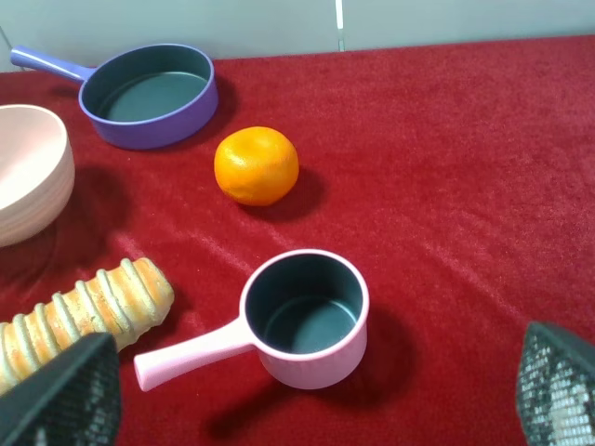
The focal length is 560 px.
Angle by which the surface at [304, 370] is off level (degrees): 84 deg
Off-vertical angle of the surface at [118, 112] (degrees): 90 deg
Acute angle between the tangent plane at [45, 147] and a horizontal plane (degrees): 62 deg
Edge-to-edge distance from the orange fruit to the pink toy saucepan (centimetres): 9cm
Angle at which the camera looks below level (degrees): 49 deg
